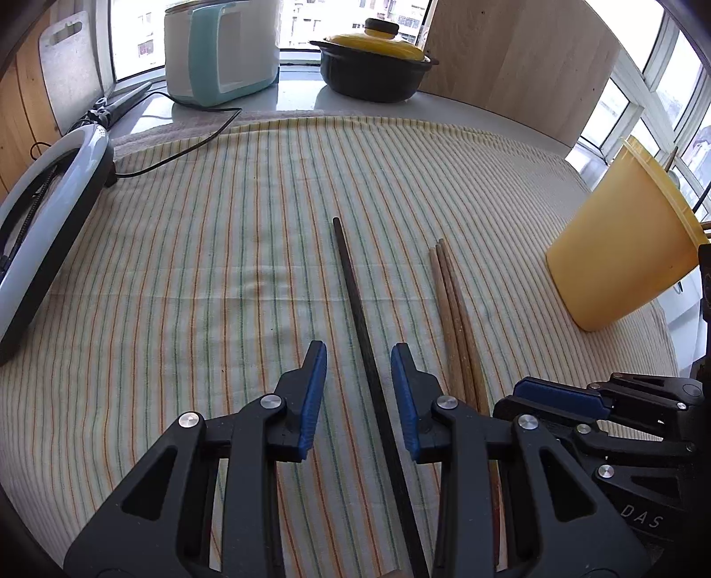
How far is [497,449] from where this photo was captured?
62 mm

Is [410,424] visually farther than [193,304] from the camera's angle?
No

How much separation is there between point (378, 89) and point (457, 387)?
1.182ft

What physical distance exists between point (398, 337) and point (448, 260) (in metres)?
0.07

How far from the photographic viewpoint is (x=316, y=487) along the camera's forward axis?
0.319ft

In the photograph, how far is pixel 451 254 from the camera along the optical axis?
185mm

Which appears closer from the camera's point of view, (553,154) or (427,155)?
(427,155)

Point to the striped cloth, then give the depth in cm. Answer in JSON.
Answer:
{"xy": [200, 267], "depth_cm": 14.2}

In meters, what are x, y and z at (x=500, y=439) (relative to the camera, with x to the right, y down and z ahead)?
(0.043, 0.047, 0.064)

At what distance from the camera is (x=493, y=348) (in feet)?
0.50

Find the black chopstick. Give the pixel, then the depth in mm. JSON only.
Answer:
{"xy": [360, 319], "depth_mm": 144}

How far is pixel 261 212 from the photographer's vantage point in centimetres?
17.1

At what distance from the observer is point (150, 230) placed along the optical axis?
5.78 inches

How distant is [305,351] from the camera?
0.429 ft

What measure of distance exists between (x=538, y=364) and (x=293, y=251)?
0.18m

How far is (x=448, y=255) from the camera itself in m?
0.18

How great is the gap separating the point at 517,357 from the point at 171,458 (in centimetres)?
18.4

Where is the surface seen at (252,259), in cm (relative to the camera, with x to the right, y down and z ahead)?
(-6.1, -1.3, 15.2)

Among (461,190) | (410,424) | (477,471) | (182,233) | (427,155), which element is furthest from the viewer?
(427,155)
